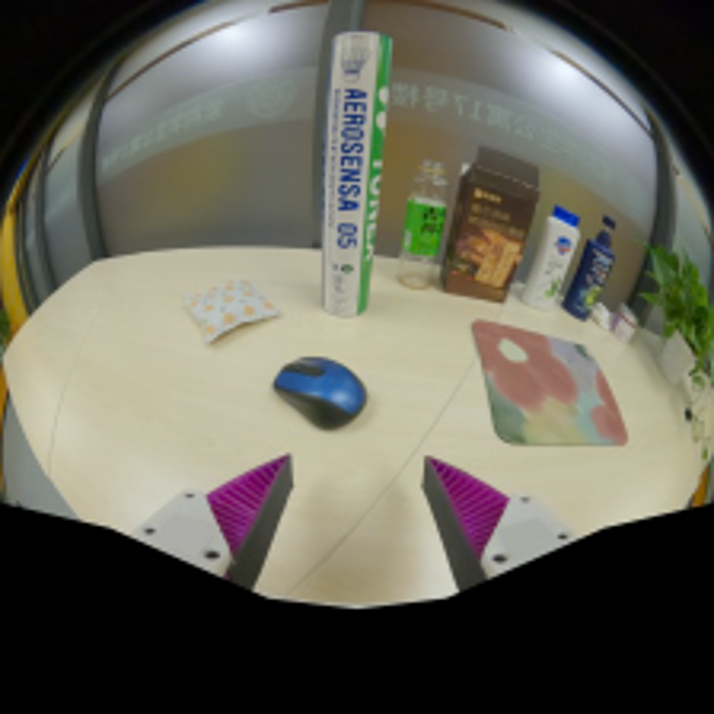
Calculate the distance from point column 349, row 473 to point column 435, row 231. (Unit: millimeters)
346 mm.
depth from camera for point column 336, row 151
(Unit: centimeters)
23.1 cm.
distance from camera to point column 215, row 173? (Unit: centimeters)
51.7 cm.
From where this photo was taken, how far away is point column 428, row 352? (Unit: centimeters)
33.5 cm.
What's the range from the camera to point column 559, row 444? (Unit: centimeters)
23.6 cm.
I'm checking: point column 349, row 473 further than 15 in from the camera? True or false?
False.
